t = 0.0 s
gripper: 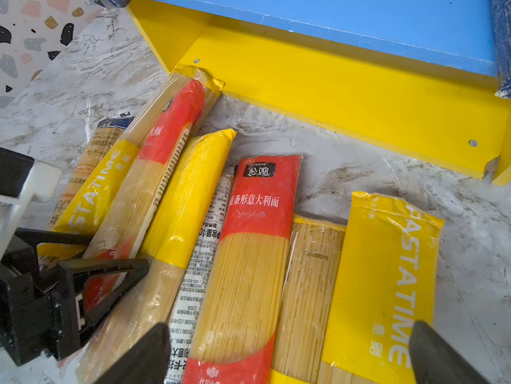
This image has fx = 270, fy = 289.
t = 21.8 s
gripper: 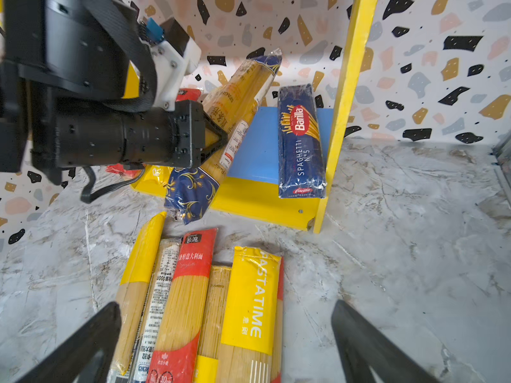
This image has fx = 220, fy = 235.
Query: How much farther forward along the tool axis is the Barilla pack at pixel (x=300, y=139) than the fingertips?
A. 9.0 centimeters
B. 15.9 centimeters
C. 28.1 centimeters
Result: C
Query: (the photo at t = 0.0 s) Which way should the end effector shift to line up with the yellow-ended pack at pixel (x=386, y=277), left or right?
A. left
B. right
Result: B
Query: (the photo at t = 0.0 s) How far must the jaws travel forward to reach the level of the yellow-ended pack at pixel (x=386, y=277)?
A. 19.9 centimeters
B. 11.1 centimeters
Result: B
